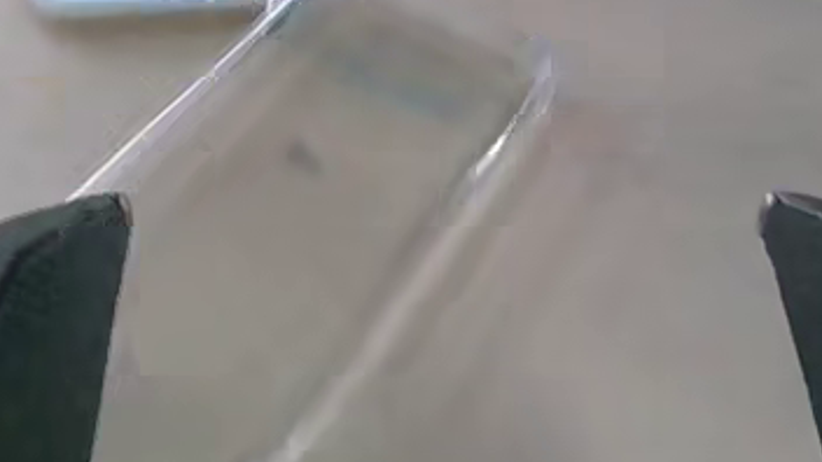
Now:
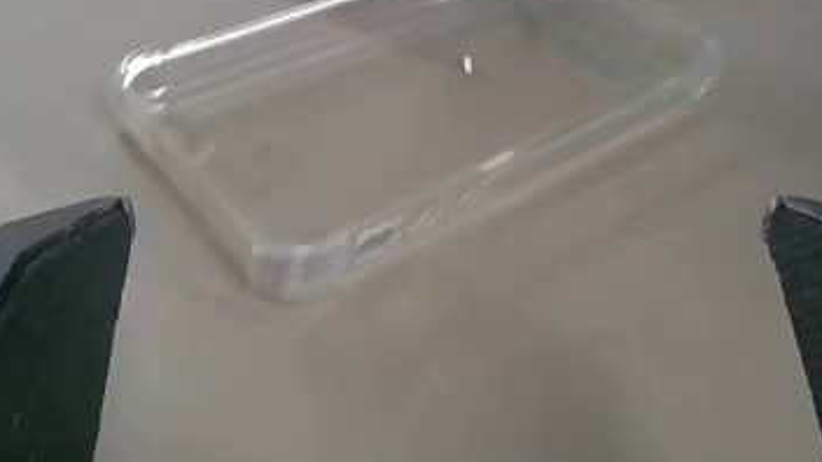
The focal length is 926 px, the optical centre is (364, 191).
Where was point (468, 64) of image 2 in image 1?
[306, 146]
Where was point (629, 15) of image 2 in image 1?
[448, 25]
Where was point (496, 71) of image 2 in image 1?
[337, 146]
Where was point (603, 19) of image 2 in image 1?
[425, 39]
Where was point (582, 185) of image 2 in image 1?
[461, 271]
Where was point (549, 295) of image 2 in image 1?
[469, 428]
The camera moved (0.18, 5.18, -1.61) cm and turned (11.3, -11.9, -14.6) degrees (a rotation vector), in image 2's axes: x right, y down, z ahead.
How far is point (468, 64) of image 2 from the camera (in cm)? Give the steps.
Same point in image 1: (306, 146)
Lens distortion: small
Without the rotation = (306, 146) rotated by (-11.3, 11.9, 14.6) degrees = (488, 340)
Shift in y = 340 - 64 = 276 px
Pixels from centre = 340 - 191 = 149 px
Depth = (focal length * move down - pixels from centre * move ahead) / shift = (926 * 5.18 - 149 * (-1.61)) / 276 = (4796.68 - (-239.89)) / 276 = 5036.57 / 276 = 18.2 cm
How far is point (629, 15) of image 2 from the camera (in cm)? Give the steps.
Same point in image 1: (448, 25)
Lens distortion: small
Without the rotation = (448, 25) rotated by (-11.3, 11.9, 14.6) degrees = (662, 257)
Shift in y = 257 - 15 = 242 px
Pixels from centre = 257 - 191 = 66 px
Depth = (focal length * move down - pixels from centre * move ahead) / shift = (926 * 5.18 - 66 * (-1.61)) / 242 = (4796.68 - (-106.26)) / 242 = 4902.94 / 242 = 20.3 cm
